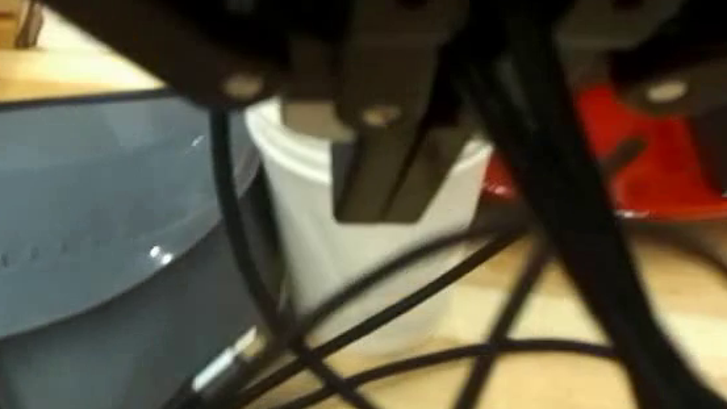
- From the camera's viewpoint, is the white cup at (374, 249) closer in than the surface at (93, 78)? True or false?
- true
- Which is the far one, the surface at (396, 383) or the surface at (87, 334)? Answer in a sentence.
- The surface at (396, 383) is the farther one.
- What's the camera's distance to the surface at (242, 407)? I need it in mm. Roughly is fine. Answer in a sentence.
- That's 325 mm.
- In this photo, does the surface at (186, 338) lie less than 680 mm from the point the shot was taken from? True or false?
- true
- The surface at (225, 354) is it farther from camera than the surface at (659, 274)? True or false?
- false
